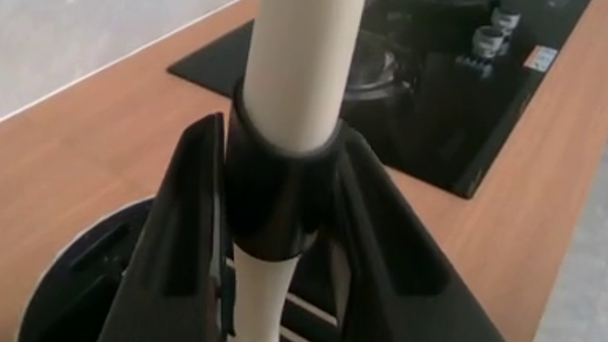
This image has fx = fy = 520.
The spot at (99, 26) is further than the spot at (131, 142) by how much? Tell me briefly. The spot at (99, 26) is 11.1 cm farther back.
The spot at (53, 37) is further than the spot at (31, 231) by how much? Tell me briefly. The spot at (53, 37) is 16.9 cm farther back.
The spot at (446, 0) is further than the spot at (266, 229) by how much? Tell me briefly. The spot at (446, 0) is 72.6 cm farther back.
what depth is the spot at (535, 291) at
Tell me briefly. 46.6 cm.
